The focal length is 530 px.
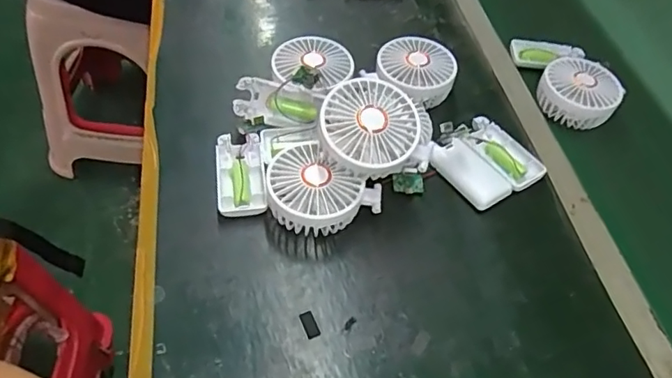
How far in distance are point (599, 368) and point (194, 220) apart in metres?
0.37

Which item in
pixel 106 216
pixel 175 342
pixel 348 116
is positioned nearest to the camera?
pixel 175 342

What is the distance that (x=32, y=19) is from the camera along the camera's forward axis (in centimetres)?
106.3

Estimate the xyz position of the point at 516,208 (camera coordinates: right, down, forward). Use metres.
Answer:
(0.178, 0.019, 0.521)

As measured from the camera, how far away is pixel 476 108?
58.9 centimetres

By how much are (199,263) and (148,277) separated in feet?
0.14

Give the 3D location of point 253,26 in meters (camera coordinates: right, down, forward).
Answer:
(-0.104, -0.206, 0.671)

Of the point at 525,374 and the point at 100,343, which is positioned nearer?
the point at 525,374

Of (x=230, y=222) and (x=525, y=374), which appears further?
(x=230, y=222)

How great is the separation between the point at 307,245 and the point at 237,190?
3.29 inches

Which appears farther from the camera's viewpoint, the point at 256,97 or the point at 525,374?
the point at 256,97

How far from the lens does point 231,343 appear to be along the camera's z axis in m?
0.42

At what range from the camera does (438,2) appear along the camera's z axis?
0.74 m

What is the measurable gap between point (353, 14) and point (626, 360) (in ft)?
1.67

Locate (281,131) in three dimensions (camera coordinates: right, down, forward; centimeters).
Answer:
(-5.5, -5.9, 54.5)

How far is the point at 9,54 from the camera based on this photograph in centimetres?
140.7

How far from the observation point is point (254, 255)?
476 millimetres

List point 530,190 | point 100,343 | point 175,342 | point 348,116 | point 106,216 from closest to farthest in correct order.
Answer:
point 175,342, point 348,116, point 530,190, point 100,343, point 106,216

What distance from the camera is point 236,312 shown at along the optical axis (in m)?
0.44

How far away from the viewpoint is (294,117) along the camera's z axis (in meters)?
0.55

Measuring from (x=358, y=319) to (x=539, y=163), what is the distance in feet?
0.83

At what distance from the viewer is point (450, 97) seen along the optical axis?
593 mm

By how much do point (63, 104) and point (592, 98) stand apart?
1.10 meters
